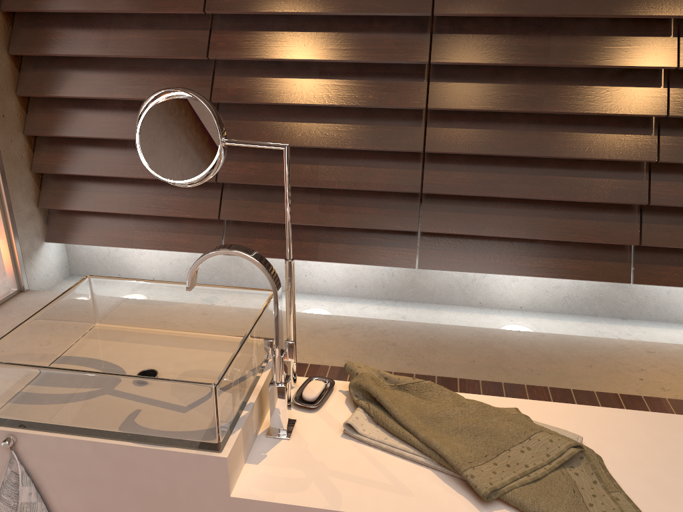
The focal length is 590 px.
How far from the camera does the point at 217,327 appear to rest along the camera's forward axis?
1230 mm

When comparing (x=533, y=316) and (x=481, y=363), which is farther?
(x=533, y=316)

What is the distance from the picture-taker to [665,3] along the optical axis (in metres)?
2.30

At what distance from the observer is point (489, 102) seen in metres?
2.53

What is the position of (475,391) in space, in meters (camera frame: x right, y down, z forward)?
(0.51, 0.51, 2.25)

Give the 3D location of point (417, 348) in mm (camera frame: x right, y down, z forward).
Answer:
(329, 397, 2544)

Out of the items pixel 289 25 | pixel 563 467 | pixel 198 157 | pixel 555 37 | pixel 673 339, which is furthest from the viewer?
pixel 673 339

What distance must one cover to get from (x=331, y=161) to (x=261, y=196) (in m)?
0.40

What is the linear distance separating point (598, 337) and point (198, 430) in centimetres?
221

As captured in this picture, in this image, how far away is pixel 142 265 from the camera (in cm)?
330

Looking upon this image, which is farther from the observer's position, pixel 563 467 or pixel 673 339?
pixel 673 339

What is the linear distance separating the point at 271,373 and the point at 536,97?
1895 mm

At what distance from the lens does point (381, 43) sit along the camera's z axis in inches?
99.8

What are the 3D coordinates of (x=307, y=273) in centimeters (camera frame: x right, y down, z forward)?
(-18, 9, 315)

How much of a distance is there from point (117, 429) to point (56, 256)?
2.63m

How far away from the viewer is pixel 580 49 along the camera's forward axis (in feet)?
7.93

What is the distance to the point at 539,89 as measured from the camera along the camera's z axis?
8.24 feet

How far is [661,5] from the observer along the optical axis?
7.55ft

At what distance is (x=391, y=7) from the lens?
245 cm

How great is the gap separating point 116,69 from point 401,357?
188 cm

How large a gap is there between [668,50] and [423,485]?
2185 mm

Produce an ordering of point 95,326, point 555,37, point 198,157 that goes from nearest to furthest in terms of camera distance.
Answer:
1. point 198,157
2. point 95,326
3. point 555,37
